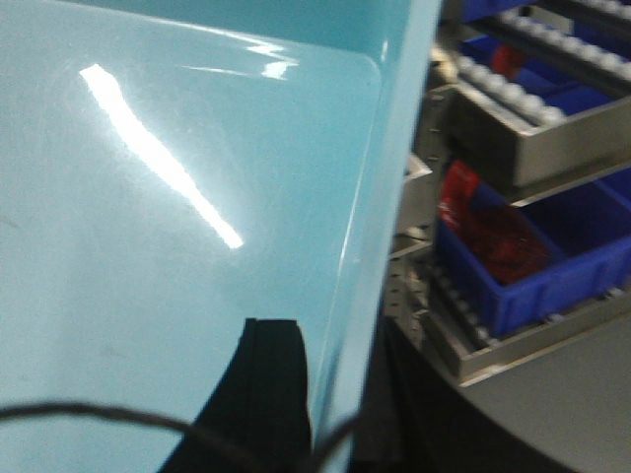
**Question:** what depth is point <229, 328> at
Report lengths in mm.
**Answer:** About 193 millimetres.

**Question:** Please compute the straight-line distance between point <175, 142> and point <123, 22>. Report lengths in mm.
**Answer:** About 58 millimetres.

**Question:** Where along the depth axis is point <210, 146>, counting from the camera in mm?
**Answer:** About 203 millimetres.

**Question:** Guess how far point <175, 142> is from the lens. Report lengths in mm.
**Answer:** About 204 millimetres.

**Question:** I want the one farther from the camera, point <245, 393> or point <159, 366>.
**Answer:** Point <159, 366>.

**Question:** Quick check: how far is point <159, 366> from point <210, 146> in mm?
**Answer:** About 89 millimetres.

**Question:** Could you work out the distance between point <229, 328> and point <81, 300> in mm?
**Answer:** About 59 millimetres.

